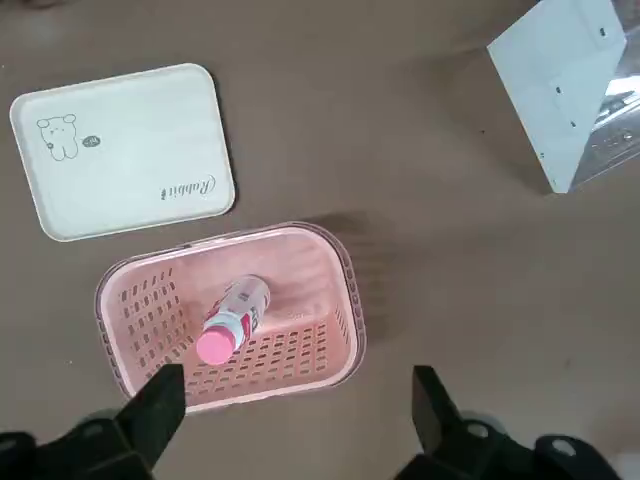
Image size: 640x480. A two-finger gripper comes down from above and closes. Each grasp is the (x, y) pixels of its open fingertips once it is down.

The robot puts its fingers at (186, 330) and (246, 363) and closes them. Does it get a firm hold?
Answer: Yes

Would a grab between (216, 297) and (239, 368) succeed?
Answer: Yes

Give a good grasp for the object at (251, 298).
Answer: [[199, 313], [251, 346]]

